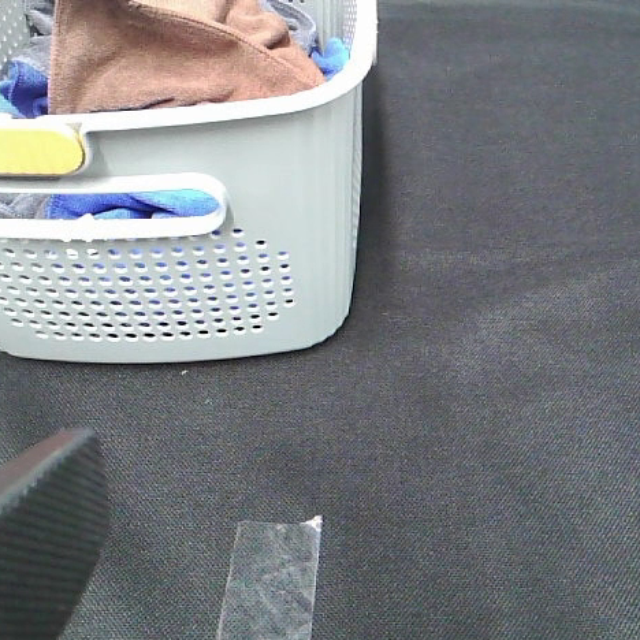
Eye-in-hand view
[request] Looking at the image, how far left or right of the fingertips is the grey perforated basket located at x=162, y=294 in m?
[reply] left 0.109
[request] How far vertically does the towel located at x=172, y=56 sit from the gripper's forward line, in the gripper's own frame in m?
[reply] up 0.062
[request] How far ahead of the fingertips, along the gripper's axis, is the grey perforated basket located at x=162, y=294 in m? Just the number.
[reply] 0.234
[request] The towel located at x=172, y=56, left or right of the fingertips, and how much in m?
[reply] left 0.135
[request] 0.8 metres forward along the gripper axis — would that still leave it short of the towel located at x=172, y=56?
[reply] no
